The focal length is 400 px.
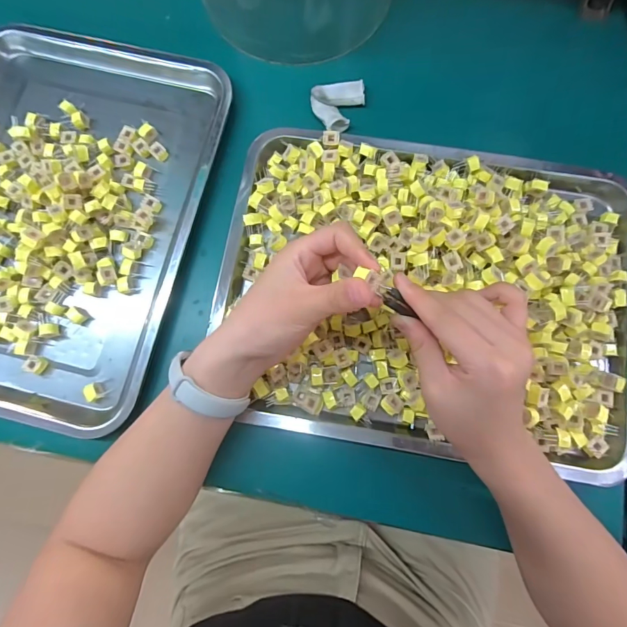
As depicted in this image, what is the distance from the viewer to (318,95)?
42.0 cm

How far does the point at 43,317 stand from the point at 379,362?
32.6cm

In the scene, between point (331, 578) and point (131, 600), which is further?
point (331, 578)

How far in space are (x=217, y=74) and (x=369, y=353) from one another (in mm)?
331

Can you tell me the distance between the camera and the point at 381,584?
463 mm

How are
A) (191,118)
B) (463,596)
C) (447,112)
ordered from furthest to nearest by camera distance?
(447,112) > (463,596) > (191,118)

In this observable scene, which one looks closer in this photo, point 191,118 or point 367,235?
point 367,235

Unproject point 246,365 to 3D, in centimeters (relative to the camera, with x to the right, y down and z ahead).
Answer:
(-4.8, 3.6, 29.8)

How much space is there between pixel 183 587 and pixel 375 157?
1.777 feet

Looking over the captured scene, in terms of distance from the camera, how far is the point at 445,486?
1.232ft

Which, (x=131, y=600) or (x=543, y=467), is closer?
(x=543, y=467)

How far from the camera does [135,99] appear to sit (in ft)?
1.44

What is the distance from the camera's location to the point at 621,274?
37.3 centimetres

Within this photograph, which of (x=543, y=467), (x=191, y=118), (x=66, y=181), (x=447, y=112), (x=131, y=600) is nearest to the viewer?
(x=543, y=467)

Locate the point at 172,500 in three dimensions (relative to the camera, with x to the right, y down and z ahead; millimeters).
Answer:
(-114, 150, 341)

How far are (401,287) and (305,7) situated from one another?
325 millimetres

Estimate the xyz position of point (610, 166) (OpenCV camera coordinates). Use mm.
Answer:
(386, -192, 508)

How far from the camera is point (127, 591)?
328mm

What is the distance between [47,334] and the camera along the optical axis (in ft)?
1.28

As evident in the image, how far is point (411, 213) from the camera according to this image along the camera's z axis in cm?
37.4

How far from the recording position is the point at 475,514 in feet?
1.22

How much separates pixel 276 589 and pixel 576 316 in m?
0.40

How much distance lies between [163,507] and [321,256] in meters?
0.24
